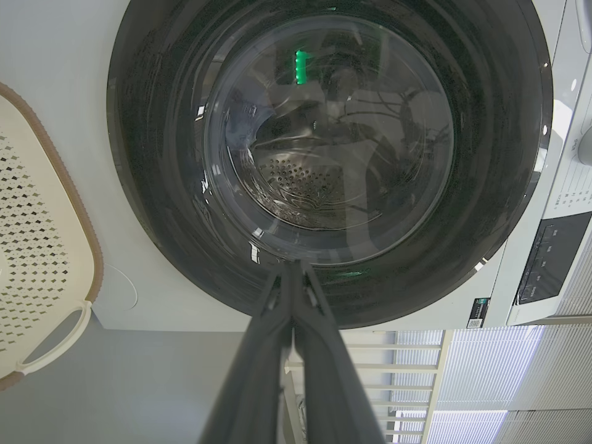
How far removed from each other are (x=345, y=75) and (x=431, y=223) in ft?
0.642

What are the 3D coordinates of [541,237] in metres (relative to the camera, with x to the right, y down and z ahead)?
(0.297, 0.019, 0.356)

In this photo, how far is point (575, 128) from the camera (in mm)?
292

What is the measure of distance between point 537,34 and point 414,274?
0.881ft

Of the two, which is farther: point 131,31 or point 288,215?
point 288,215

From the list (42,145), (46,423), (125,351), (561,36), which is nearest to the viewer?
(561,36)

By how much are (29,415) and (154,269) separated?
0.271 meters

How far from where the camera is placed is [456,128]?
313 mm

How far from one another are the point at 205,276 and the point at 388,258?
9.37 inches

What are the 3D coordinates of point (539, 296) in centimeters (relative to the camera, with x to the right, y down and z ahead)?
(33.3, 10.2, 40.3)

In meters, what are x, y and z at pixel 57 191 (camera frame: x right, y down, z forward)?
(-0.288, -0.037, 0.356)

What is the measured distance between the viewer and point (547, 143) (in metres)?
0.280

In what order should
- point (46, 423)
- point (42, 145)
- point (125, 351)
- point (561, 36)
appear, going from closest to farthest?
point (561, 36)
point (42, 145)
point (46, 423)
point (125, 351)

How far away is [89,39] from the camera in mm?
294

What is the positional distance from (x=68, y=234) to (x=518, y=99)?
1.735 feet

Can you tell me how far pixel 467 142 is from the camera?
1.014 ft

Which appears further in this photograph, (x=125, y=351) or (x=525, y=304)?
(x=125, y=351)

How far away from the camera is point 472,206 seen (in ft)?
1.077

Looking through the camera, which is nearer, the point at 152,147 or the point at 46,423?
the point at 152,147

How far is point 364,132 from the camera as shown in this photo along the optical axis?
0.345m

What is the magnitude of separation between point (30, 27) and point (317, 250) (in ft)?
1.343

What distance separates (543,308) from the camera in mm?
415

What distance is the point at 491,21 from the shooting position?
0.247 m
